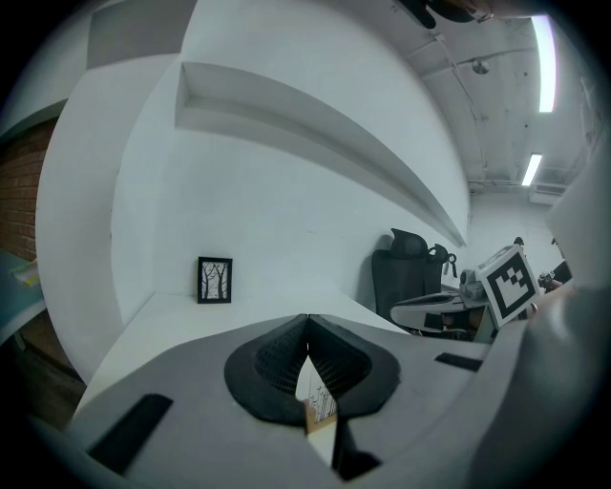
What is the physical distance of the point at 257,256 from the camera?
0.502 m

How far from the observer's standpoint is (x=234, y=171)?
0.425 metres

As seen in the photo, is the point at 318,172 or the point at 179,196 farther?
the point at 318,172

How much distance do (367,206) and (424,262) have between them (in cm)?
70.0

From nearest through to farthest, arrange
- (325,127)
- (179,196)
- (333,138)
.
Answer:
(179,196) < (325,127) < (333,138)

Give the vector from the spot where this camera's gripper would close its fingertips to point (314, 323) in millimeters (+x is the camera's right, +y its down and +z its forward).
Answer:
(-3, 4, -14)

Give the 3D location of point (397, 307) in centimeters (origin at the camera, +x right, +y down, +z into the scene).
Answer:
(12.6, 8.9, 17.2)

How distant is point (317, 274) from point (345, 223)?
0.894 ft

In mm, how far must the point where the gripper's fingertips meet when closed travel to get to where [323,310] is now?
450

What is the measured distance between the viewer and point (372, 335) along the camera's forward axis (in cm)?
6.9

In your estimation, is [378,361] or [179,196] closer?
[378,361]

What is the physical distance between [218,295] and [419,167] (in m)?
1.228

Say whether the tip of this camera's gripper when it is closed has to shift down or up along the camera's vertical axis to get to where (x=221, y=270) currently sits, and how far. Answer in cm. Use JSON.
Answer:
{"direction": "down", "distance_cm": 3.7}

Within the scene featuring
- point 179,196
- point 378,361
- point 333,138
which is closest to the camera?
point 378,361

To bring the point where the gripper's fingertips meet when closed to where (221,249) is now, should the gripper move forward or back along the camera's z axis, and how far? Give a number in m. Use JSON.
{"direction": "forward", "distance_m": 0.332}

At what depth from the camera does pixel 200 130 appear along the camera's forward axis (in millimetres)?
344

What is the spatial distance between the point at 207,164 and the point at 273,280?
47.4 cm

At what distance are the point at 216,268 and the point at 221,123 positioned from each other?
1.652 ft

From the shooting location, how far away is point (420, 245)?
0.812 meters

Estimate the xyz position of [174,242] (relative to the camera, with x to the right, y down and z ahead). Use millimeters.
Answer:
(-426, -5, 365)

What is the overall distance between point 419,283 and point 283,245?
1.005 meters

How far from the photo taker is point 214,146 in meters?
0.378

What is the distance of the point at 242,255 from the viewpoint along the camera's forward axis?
47.8 cm

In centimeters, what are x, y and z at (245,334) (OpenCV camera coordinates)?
(-3.7, 5.5, 7.4)

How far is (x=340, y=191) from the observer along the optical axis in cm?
63.5

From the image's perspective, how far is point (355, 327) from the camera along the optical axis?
8.4cm

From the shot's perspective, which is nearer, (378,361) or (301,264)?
(378,361)
